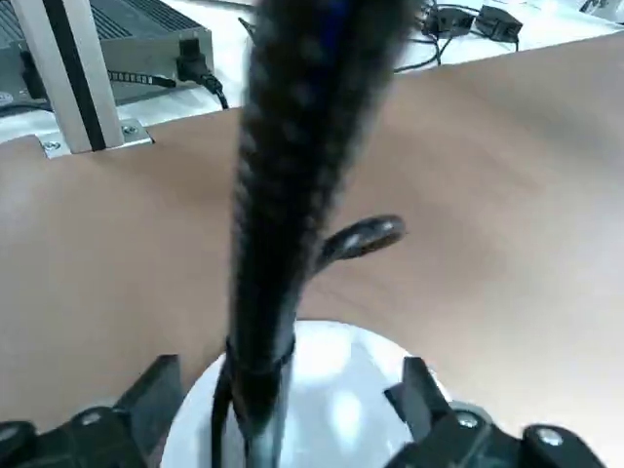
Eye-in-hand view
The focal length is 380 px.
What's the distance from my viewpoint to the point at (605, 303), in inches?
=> 10.5 inches
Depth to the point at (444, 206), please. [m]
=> 0.321 metres
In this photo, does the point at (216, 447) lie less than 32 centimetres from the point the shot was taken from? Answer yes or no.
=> yes
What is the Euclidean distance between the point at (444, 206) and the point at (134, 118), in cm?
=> 28.6 centimetres
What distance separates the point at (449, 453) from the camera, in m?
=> 0.079 metres
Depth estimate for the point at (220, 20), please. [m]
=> 0.579 metres
